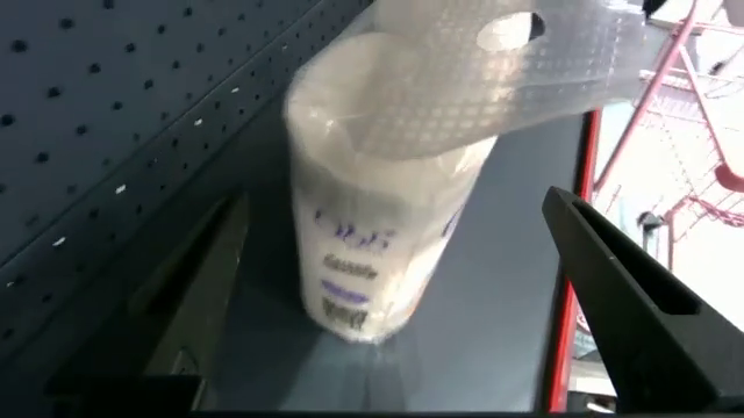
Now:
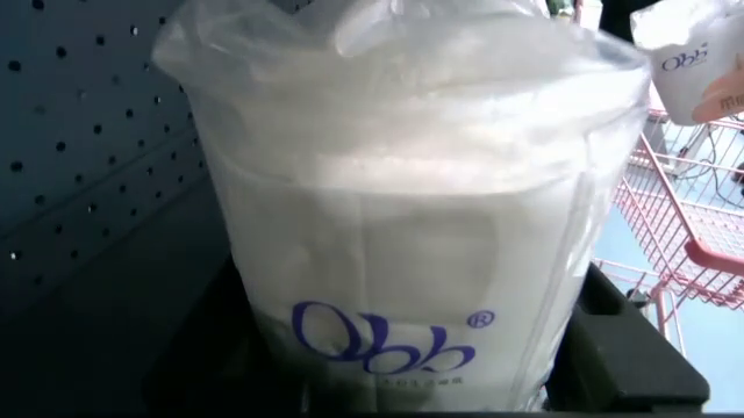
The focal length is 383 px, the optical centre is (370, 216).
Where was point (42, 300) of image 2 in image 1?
[143, 230]
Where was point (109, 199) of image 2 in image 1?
[187, 134]
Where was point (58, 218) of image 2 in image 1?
[149, 155]
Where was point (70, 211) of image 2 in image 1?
[157, 148]
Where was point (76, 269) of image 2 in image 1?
[165, 202]
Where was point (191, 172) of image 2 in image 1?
[250, 105]
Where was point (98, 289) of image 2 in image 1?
[189, 220]
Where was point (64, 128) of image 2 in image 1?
[147, 65]
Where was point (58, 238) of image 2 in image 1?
[150, 173]
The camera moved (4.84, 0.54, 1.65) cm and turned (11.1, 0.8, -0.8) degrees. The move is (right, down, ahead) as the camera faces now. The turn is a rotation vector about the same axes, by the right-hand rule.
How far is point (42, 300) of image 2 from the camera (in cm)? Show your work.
Same point in image 1: (143, 230)
Lens distortion: small
Without the rotation = (143, 230) rotated by (-11.1, -0.8, 0.8) degrees = (129, 303)
Parallax in x = 129 − 42 = 87 px
Pixels from centre = 129 − 370 = -241 px
Depth = (focal length × move right − pixels from centre × move ahead) ÷ parallax = (383 × 4.84 − (-241) × 1.65) ÷ 87 = (1853.72 − (-397.65)) ÷ 87 = 2251.37 ÷ 87 = 25.9 cm
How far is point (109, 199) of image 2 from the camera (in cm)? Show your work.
Same point in image 1: (187, 134)
Lens distortion: small
Without the rotation = (187, 134) rotated by (-11.1, -0.8, 0.8) degrees = (185, 207)
Parallax in x = 185 − 109 = 76 px
Pixels from centre = 185 − 370 = -185 px
Depth = (focal length × move right − pixels from centre × move ahead) ÷ parallax = (383 × 4.84 − (-185) × 1.65) ÷ 76 = (1853.72 − (-305.25)) ÷ 76 = 2158.97 ÷ 76 = 28.4 cm
